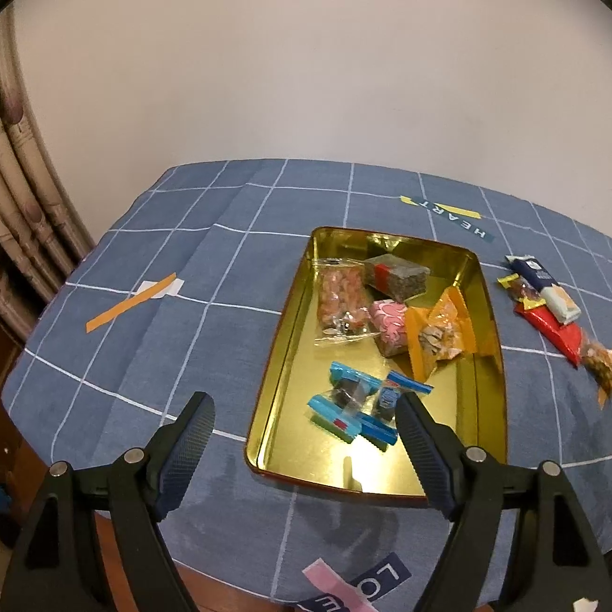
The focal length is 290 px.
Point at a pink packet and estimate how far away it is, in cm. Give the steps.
Location: (390, 323)
Endpoints: (388, 299), (388, 357)
Size in the image = 357 - 299 = 58 px
Physical size ~ 5.3 cm
Distance = focal length * physical size / size in the image = 290 * 5.3 / 58 = 26.5 cm
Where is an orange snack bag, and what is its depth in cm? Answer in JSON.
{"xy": [441, 330], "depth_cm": 22.4}
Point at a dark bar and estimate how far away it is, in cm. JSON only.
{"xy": [397, 278], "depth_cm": 24.8}
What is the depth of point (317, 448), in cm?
20.8
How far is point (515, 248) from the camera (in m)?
0.342
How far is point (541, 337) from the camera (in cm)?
25.2
